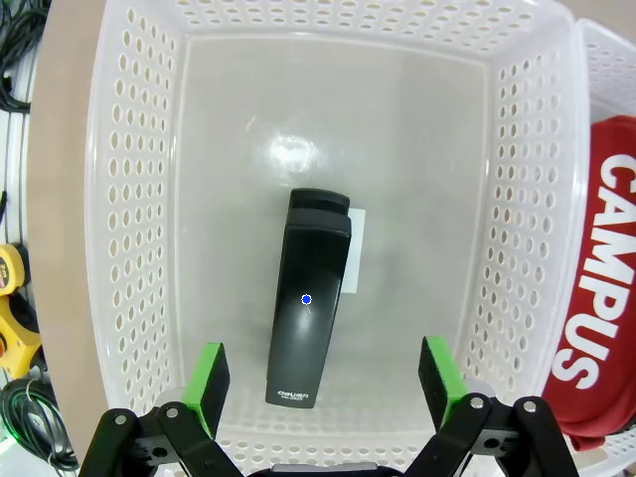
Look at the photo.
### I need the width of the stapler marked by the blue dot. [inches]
1.1 inches

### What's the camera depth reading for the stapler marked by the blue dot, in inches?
6.5 inches

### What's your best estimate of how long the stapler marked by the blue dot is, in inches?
4.7 inches

